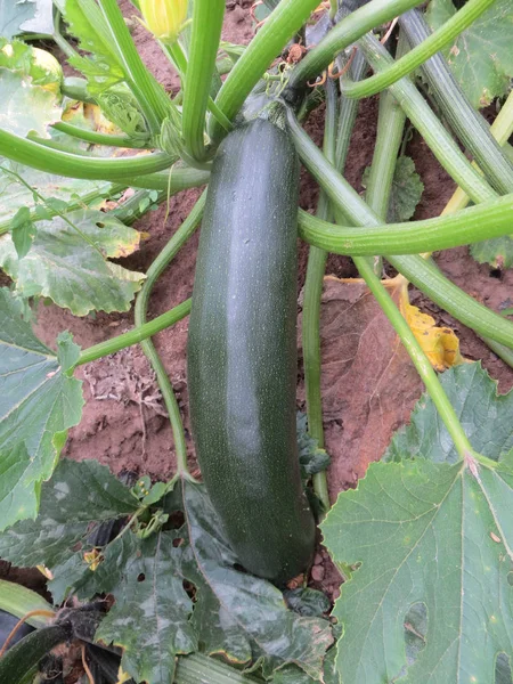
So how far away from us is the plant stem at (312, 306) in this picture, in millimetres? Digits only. 604
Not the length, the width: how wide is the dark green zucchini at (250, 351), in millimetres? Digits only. 59
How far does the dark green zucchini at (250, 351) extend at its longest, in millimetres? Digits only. 250
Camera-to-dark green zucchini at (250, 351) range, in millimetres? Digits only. 524
